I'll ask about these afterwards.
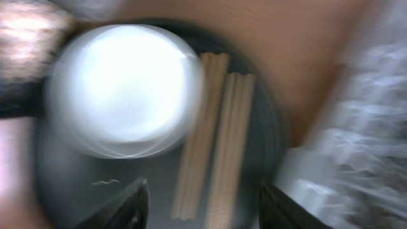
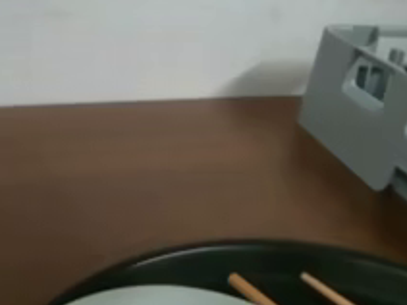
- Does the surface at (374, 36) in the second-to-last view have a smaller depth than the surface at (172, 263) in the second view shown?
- yes
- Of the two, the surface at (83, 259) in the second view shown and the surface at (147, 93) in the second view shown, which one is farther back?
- the surface at (147, 93) in the second view shown
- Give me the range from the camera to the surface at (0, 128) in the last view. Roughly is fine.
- about 0.57 meters
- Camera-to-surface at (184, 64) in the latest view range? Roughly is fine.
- about 0.68 meters
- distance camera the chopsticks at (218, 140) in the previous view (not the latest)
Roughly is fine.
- about 0.30 meters
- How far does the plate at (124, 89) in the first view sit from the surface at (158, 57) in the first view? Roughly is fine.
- about 0.07 meters
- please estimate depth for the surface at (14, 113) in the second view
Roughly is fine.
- about 0.60 meters
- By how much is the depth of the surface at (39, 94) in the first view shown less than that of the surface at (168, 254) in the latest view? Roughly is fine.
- 0.10 meters
